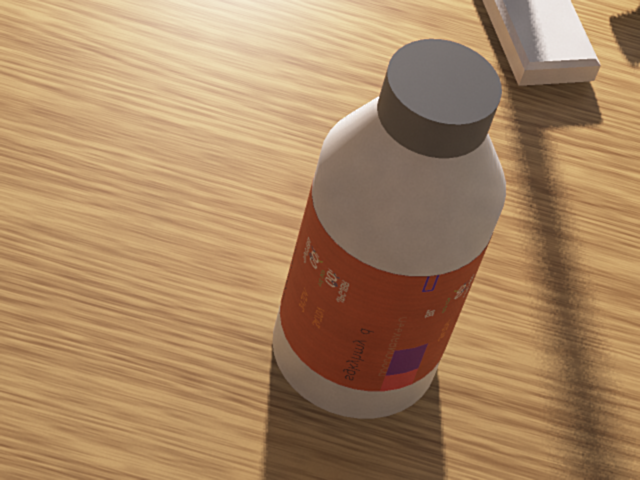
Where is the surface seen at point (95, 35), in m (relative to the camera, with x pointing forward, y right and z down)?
(0.579, -0.078, -0.071)

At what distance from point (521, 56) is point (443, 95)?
7.18 inches

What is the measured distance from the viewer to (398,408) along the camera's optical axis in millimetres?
500

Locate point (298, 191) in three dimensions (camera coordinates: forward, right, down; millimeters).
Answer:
(550, -7, -16)

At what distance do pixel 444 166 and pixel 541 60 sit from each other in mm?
179

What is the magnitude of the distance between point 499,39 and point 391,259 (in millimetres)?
194

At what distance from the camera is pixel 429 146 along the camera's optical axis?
1.378ft

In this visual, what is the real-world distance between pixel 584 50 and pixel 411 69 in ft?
0.634

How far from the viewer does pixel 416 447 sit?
496 mm

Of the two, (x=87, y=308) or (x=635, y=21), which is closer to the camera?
(x=87, y=308)

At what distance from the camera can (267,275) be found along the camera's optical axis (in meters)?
0.526

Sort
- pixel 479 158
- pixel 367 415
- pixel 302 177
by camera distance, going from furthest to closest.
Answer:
1. pixel 302 177
2. pixel 367 415
3. pixel 479 158

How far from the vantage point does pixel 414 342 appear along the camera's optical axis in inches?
18.52

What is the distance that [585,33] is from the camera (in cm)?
60.8

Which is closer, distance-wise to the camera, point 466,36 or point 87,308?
point 87,308

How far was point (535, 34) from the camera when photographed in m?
0.601

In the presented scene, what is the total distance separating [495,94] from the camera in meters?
0.423

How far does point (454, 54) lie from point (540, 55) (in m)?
0.172

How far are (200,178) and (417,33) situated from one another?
112 millimetres

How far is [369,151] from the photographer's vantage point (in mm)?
432

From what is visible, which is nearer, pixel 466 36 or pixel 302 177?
pixel 302 177

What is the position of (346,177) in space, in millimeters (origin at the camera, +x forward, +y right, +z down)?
(437, 7, -16)

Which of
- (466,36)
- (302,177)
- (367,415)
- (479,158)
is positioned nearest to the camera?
(479,158)
